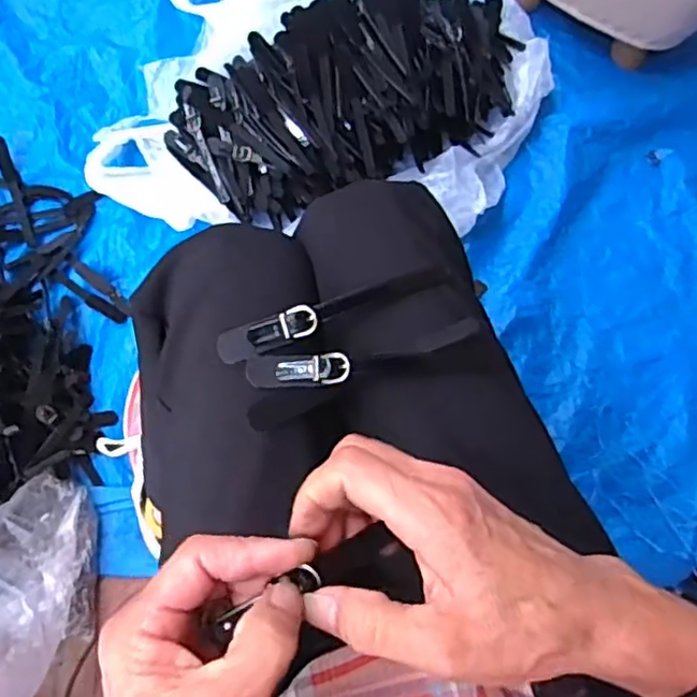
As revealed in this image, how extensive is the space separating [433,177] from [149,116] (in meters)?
0.378

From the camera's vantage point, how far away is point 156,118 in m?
0.868

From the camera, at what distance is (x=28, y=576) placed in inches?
28.20

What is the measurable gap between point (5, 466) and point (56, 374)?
0.361 ft

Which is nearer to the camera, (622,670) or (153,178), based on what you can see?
(622,670)

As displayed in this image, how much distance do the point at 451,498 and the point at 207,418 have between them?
0.185 metres

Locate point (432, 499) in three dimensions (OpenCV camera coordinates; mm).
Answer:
(29, 53, 249)

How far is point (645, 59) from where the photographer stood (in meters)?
0.938

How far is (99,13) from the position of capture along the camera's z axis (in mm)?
903

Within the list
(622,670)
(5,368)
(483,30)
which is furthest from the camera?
(483,30)

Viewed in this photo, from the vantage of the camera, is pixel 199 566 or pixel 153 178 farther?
pixel 153 178

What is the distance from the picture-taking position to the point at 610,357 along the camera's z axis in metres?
0.840

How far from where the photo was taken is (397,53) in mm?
763

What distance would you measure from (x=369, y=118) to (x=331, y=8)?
0.410 ft

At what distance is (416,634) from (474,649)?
2.0cm

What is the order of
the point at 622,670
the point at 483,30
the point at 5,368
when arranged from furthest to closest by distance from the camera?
the point at 483,30 → the point at 5,368 → the point at 622,670

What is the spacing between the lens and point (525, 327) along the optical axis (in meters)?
0.839

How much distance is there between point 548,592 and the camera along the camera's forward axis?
0.819 feet

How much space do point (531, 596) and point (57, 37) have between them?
0.932 metres

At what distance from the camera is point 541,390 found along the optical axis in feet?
2.722

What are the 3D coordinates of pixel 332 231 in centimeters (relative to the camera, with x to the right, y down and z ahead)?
(-1.1, -7.7, 44.4)

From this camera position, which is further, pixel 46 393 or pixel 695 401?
pixel 695 401

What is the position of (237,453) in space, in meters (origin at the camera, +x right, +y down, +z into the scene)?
(-0.062, 0.057, 0.383)
